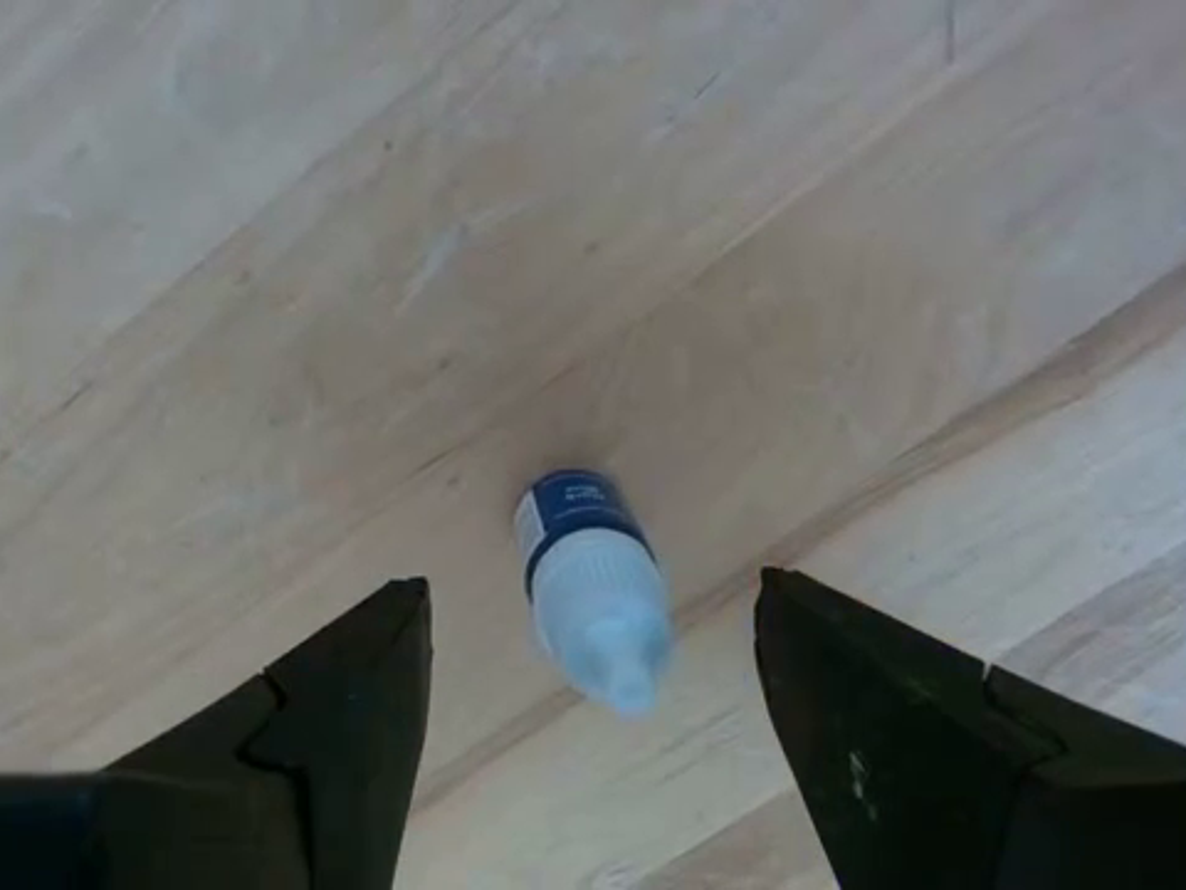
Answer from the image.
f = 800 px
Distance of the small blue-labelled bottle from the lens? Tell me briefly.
The z-distance from the camera to the small blue-labelled bottle is 4.0 inches.
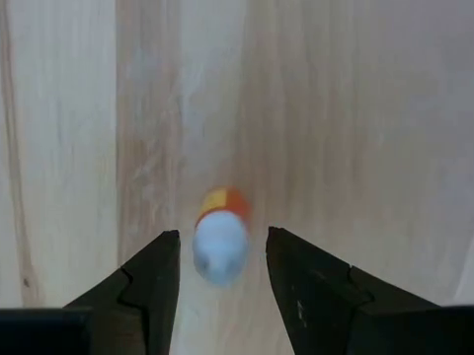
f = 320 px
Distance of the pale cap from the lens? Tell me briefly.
The z-distance from the camera to the pale cap is 3.7 inches.
